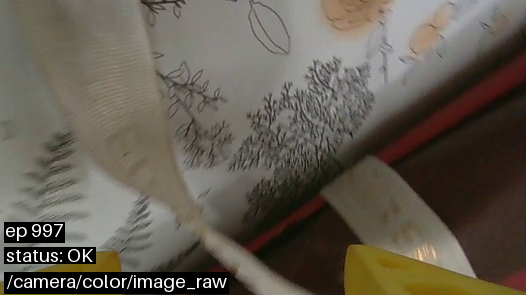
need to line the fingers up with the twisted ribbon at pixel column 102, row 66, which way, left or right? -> left
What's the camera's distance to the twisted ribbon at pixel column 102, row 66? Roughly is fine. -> approximately 9 centimetres
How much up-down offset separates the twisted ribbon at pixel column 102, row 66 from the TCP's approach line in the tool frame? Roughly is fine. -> 5 centimetres up
